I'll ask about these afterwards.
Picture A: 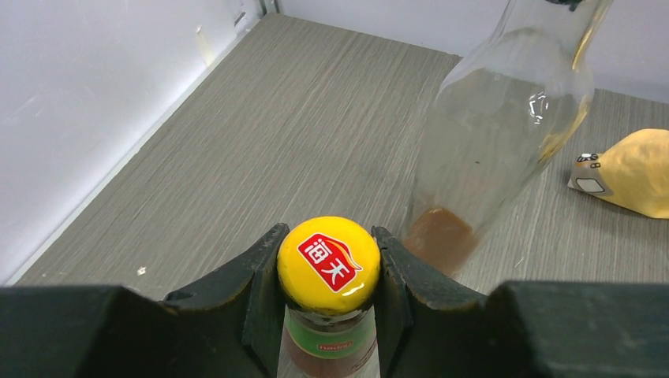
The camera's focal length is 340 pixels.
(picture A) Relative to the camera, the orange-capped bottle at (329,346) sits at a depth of 128 millimetres.
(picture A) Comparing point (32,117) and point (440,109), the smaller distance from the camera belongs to point (440,109).
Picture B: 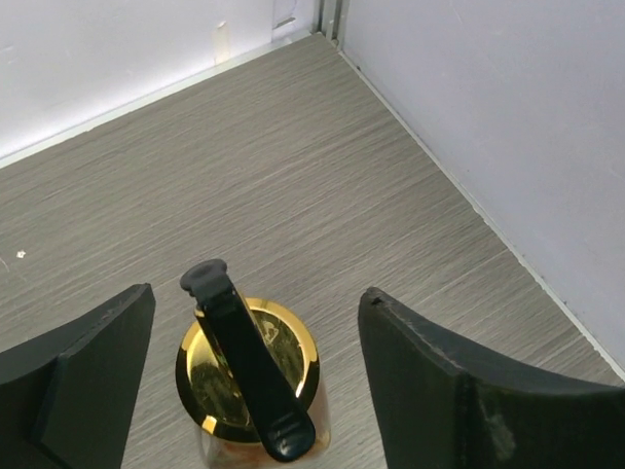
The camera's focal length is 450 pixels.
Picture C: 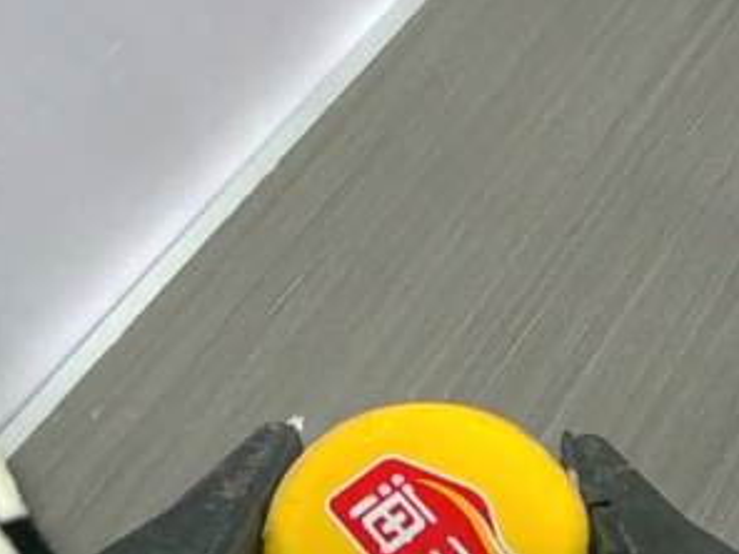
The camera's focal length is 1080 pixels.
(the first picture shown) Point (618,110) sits 365 millimetres from the camera.
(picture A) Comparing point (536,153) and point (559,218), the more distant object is point (559,218).
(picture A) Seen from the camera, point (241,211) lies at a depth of 339 millimetres.
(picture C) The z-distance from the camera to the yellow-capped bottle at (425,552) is 103 millimetres.
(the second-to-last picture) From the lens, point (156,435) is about 327 millimetres away.
